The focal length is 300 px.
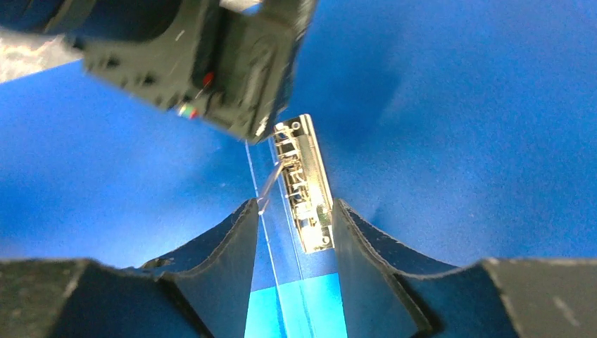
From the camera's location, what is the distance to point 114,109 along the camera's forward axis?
26.3cm

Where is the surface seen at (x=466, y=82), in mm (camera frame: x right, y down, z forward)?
(124, -64, 220)

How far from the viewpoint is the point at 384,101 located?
0.747 ft

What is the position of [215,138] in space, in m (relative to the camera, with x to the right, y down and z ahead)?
(-0.065, -0.026, 0.244)

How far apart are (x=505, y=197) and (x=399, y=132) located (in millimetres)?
83

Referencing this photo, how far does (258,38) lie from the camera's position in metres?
0.121

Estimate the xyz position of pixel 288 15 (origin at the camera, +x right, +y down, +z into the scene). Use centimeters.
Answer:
(-0.3, -6.1, 12.0)

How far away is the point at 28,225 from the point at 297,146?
0.791 feet

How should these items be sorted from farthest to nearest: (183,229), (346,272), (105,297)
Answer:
(183,229)
(346,272)
(105,297)

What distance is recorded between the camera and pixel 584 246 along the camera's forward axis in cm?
19.3

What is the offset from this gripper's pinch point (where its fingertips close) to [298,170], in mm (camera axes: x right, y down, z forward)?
(3, -17, 78)

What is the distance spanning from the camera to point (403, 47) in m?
0.232

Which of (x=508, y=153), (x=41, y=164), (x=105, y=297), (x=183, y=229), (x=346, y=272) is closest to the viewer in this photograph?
(x=105, y=297)

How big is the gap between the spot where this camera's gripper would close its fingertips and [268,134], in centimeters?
3.7

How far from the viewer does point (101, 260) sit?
24.2cm

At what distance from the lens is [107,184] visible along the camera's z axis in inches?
9.94

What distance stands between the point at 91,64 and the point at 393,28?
0.205m

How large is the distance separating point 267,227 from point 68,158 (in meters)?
0.188

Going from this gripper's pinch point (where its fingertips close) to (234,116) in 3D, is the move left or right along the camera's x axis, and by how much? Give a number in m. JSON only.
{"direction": "left", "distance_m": 0.026}

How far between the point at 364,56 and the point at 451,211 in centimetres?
13.2

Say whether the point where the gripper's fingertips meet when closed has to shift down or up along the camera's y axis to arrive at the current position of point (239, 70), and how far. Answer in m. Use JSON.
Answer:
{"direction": "up", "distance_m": 0.059}

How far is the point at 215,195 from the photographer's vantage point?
0.236 meters

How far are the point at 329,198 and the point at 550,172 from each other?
149 millimetres

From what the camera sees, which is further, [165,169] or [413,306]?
[165,169]

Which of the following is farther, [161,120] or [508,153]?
[161,120]

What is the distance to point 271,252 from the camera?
222 millimetres

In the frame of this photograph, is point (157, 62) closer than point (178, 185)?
Yes
